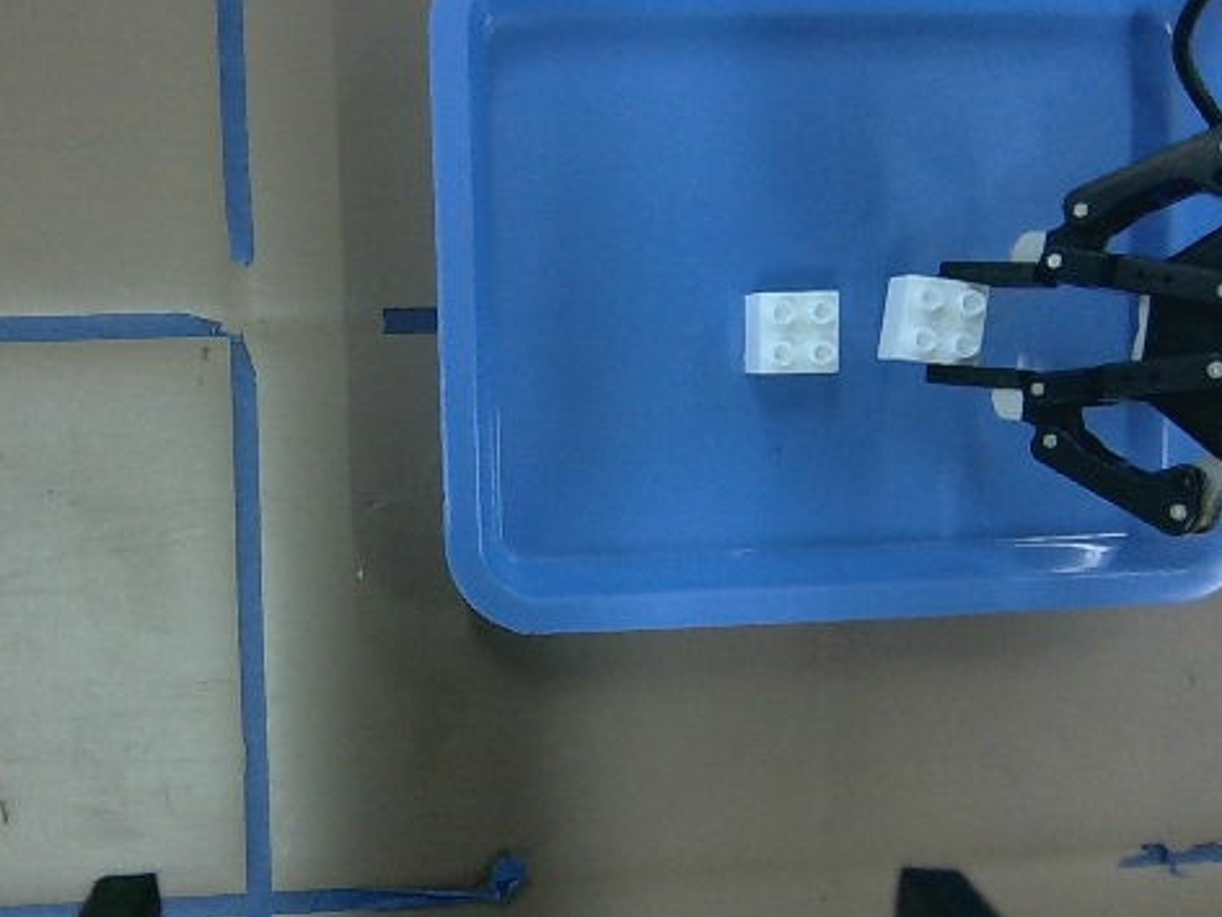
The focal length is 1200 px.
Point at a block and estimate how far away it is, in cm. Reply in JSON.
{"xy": [788, 330], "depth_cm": 47.5}
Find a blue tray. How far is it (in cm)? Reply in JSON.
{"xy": [689, 117], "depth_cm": 48.5}
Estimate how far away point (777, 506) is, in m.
0.50
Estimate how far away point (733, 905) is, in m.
0.52
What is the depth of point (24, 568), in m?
0.48
